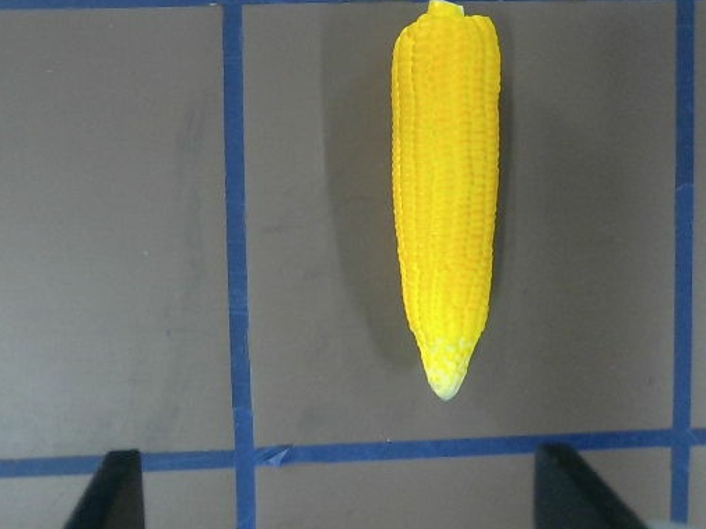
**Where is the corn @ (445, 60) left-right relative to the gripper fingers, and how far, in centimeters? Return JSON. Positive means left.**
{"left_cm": -5.8}

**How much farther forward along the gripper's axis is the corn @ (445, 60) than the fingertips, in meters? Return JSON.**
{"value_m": 0.141}

